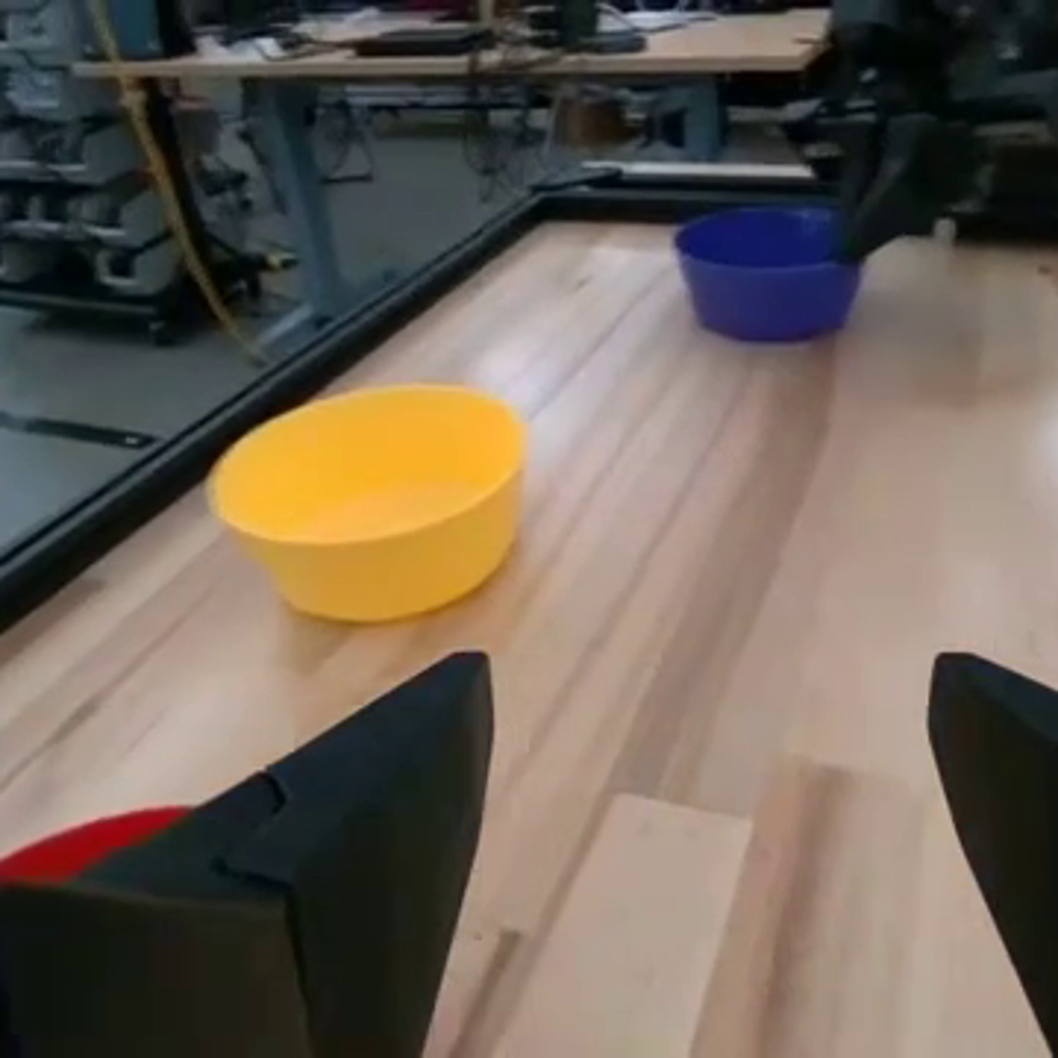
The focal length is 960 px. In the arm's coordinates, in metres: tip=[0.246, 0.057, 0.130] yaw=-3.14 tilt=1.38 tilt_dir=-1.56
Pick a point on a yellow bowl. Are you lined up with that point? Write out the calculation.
Yellow bowl: at (365, 489)
Where the gripper would land if lowered straight down: below the image
Offset right in the image ≈ -0.136 m
Offset up in the image ≈ 0.289 m
Image right, in the arm's axes = (cos(yaw), sin(yaw)) = (cos(-3.14), sin(-3.14)) = (-1.000, -0.002)
Image up, in the arm's axes = (-sin(yaw), cos(yaw)) = (0.002, -1.000)
Move = offset right × image right + offset up × image up = -0.136 × (-1.000, -0.002) + 0.289 × (0.002, -1.000) = (0.137, -0.289) m
New position = tip + move = (0.246, 0.057) + (0.137, -0.289) = (0.383, -0.232) m
Length of the move = √(0.137² + (-0.289)²) = 0.320 m
Lined up (within 0.02 m)? 0.320 ≥ 0.02, so no
